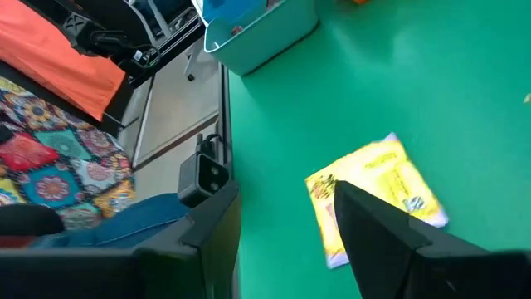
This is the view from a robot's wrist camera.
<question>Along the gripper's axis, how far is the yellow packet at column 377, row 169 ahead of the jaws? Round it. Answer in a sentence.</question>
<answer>The fingertips would draw even with the yellow packet at column 377, row 169 after a forward move of 0.08 m.</answer>
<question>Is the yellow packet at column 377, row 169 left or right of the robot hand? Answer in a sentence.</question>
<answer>The yellow packet at column 377, row 169 is positioned to the gripper's right.</answer>
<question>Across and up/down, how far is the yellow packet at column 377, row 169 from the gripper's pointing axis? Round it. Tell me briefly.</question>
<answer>Go 0.07 m right and 0.03 m down.</answer>
